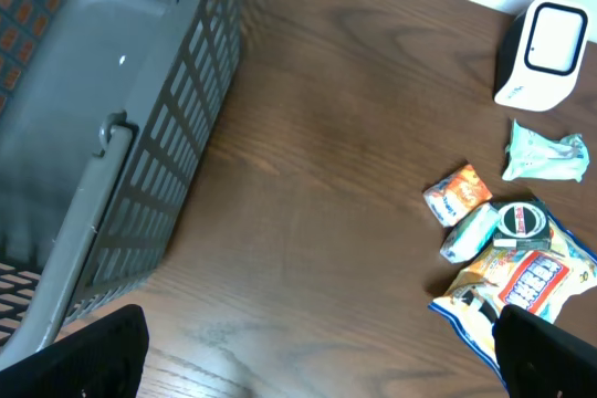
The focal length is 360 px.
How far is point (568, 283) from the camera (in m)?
0.403
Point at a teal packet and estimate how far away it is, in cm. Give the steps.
Location: (544, 159)
Edges: (506, 149), (587, 166)
Apparent size = sqrt((587 - 506)^2 + (166 - 149)^2) = 83 px
Real size ≈ 11.3 cm
Distance from the camera = focal length * real size / apparent size = 360 * 11.3 / 83 = 49.0 cm
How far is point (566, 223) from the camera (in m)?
0.500
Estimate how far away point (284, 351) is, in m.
0.437
